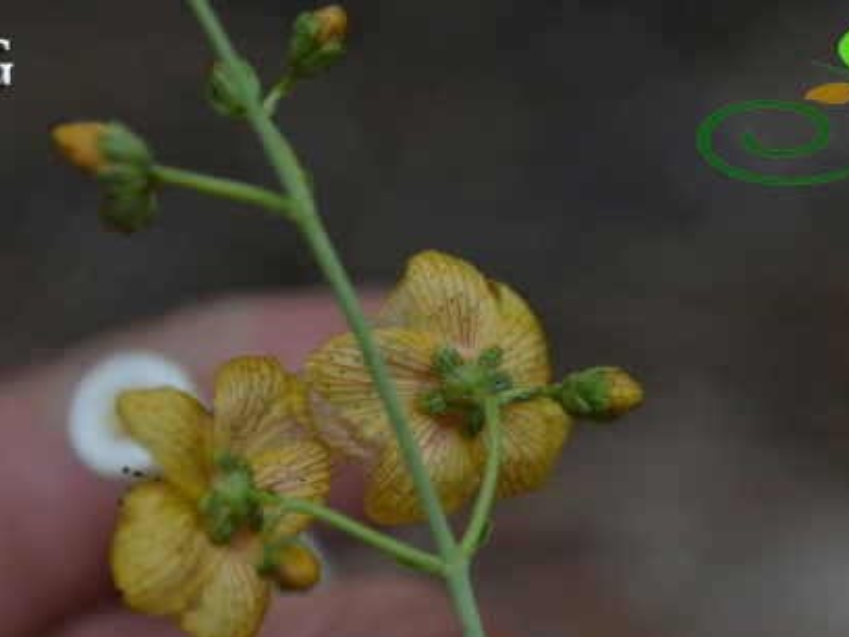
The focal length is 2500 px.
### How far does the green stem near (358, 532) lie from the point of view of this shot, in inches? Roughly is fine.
6

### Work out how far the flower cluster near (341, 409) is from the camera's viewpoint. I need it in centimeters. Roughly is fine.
18

